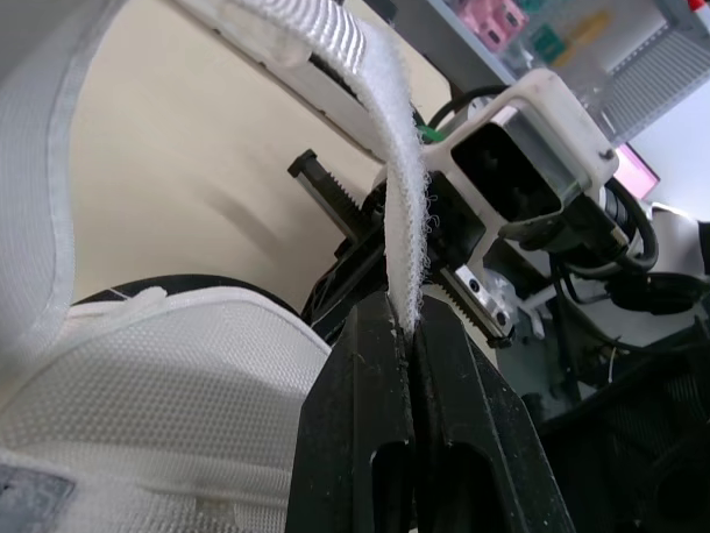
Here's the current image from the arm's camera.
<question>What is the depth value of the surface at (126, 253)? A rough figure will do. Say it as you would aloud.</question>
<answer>Seven inches</answer>
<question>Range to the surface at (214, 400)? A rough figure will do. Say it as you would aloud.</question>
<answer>Four inches</answer>
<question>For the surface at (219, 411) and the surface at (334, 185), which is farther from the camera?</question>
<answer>The surface at (334, 185)</answer>
